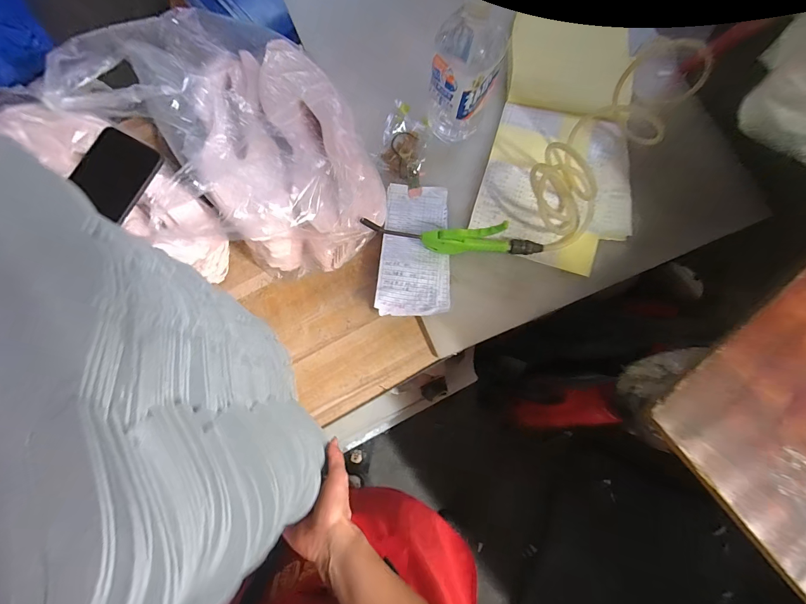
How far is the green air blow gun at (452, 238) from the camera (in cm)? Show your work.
Edge pixels: (359, 220), (543, 250)
Physical size ≈ 26.4 cm
Size in pixels = √((543 - 359)² + (250 - 220)²) = 186 px
Focal length ≈ 360 px
Distance = focal length × physical size / size in pixels = 360 × 26.4 / 186 = 51.1 cm
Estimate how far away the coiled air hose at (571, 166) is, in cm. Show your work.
Edge pixels: (709, 48), (541, 248)
Physical size ≈ 38.7 cm
Size in pixels = √((709 - 541)² + (248 - 48)²) = 261 px
Distance = focal length × physical size / size in pixels = 360 × 38.7 / 261 = 53.4 cm
